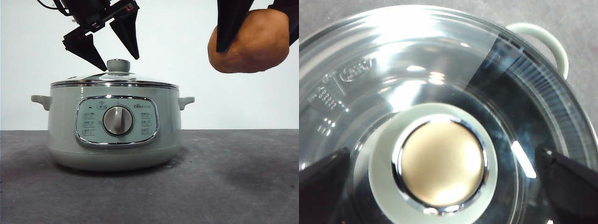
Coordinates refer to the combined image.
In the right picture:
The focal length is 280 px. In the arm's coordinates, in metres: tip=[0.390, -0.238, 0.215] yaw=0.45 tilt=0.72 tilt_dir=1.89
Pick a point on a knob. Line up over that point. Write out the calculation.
Knob: at (440, 165)
Going straight down, the gripper lands at: (443, 166)
Error right in the picture ~ -0.002 m
Error up in the picture ~ 0.001 m
Picture right, in the arm's axes = (cos(yaw), sin(yaw)) = (cos(0.45), sin(0.45)) = (0.900, 0.435)
Picture up, in the arm's axes = (-sin(yaw), cos(yaw)) = (-0.435, 0.900)
Move = error right * picture right + error up * picture up = -0.002 * (0.900, 0.435) + 0.001 * (-0.435, 0.900) = (-0.002, 0.000) m
New position = tip + move = (0.390, -0.238) + (-0.002, 0.000) = (0.388, -0.238) m
Length of the move = sqrt((-0.002)**2 + 0.000**2) = 0.002 m
Lined up already (within 0.02 m)? 0.002 < 0.02, so yes
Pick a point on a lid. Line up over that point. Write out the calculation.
Lid: at (426, 51)
Going straight down, the gripper lands at: (443, 166)
Error right in the picture ~ -0.006 m
Error up in the picture ~ 0.098 m
Picture right, in the arm's axes = (cos(yaw), sin(yaw)) = (cos(0.45), sin(0.45)) = (0.900, 0.435)
Picture up, in the arm's axes = (-sin(yaw), cos(yaw)) = (-0.435, 0.900)
Move = error right * picture right + error up * picture up = -0.006 * (0.900, 0.435) + 0.098 * (-0.435, 0.900) = (-0.048, 0.086) m
New position = tip + move = (0.390, -0.238) + (-0.048, 0.086) = (0.342, -0.152) m
Length of the move = sqrt((-0.048)**2 + 0.086**2) = 0.098 m
Lined up already (within 0.02 m)? 0.098 >= 0.02, so no
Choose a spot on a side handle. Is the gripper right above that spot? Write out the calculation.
Side handle: at (552, 41)
Going straight down, the gripper lands at: (443, 166)
Error right in the picture ~ 0.099 m
Error up in the picture ~ 0.111 m
Picture right, in the arm's axes = (cos(yaw), sin(yaw)) = (cos(0.45), sin(0.45)) = (0.900, 0.435)
Picture up, in the arm's axes = (-sin(yaw), cos(yaw)) = (-0.435, 0.900)
Move = error right * picture right + error up * picture up = 0.099 * (0.900, 0.435) + 0.111 * (-0.435, 0.900) = (0.041, 0.143) m
New position = tip + move = (0.390, -0.238) + (0.041, 0.143) = (0.431, -0.095) m
Length of the move = sqrt(0.041**2 + 0.143**2) = 0.149 m
Lined up (within 0.02 m)? 0.149 >= 0.02, so no
